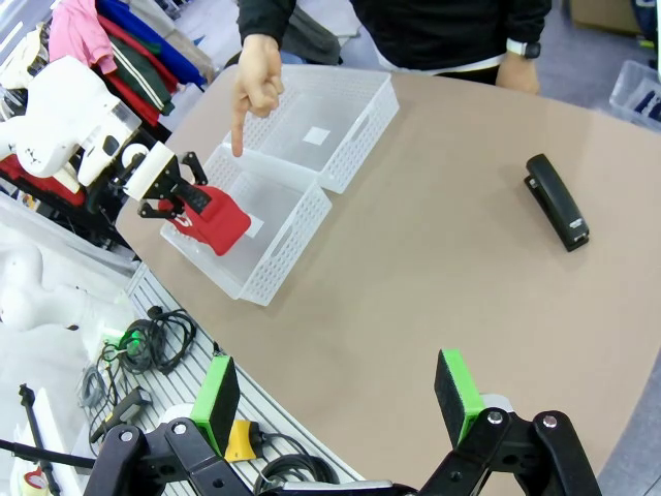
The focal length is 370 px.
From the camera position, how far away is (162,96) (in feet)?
5.589

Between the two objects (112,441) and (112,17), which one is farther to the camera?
(112,17)

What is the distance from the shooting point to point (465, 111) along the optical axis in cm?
54.8

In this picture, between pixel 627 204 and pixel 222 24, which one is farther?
pixel 222 24

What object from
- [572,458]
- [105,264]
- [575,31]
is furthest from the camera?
[105,264]

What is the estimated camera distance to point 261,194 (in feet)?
2.260

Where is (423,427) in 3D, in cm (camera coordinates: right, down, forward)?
(10.8, 19.9, 39.5)

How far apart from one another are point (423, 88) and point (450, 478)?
2.148 ft

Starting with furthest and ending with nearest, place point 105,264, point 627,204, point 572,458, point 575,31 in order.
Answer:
1. point 105,264
2. point 575,31
3. point 627,204
4. point 572,458

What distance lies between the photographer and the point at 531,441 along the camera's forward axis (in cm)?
8.4

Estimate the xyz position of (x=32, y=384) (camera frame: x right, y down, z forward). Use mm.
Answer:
(-1461, 636, 1337)

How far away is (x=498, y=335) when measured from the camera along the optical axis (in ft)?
1.309

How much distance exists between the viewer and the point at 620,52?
1.345 meters

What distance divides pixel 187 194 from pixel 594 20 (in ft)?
7.370

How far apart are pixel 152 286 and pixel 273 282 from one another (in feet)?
1.977

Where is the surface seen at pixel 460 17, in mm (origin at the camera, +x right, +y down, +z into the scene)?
(233, -429, 554)

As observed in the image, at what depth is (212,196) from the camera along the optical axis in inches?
19.65

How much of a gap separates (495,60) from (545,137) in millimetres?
303

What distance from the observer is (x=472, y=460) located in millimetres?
77

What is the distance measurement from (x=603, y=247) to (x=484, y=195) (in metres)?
0.176

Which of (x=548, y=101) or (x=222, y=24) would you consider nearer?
(x=548, y=101)

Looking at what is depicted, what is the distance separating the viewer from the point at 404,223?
520 mm

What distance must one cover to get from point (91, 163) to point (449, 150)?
20.13 inches
